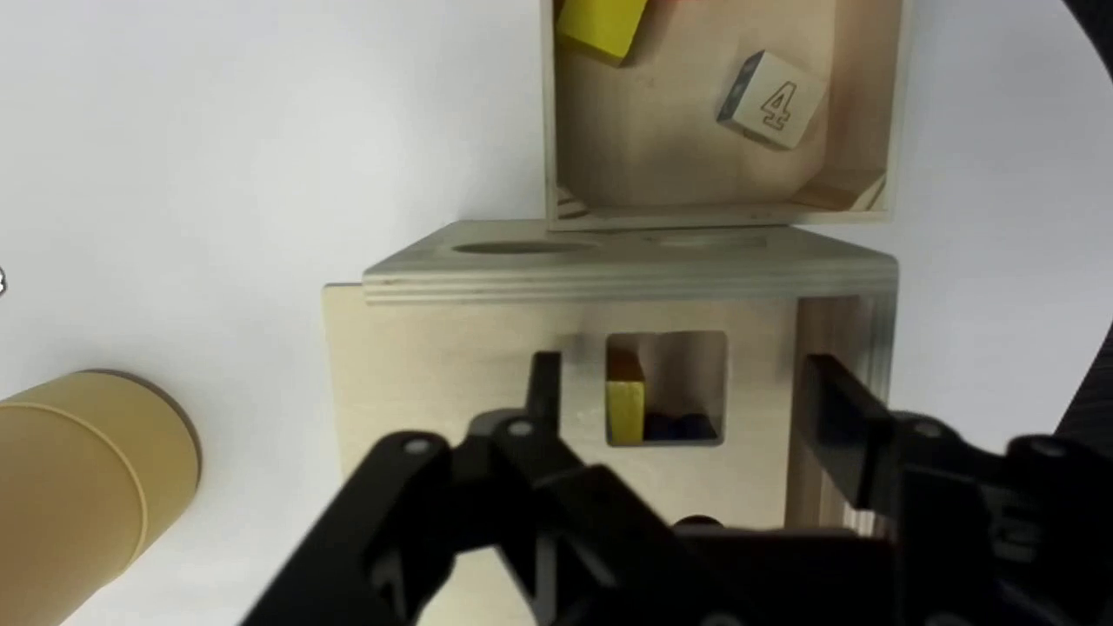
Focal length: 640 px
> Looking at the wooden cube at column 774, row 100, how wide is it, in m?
Something like 0.037 meters.
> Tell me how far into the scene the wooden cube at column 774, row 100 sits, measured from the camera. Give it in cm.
Close to 26.7 centimeters.
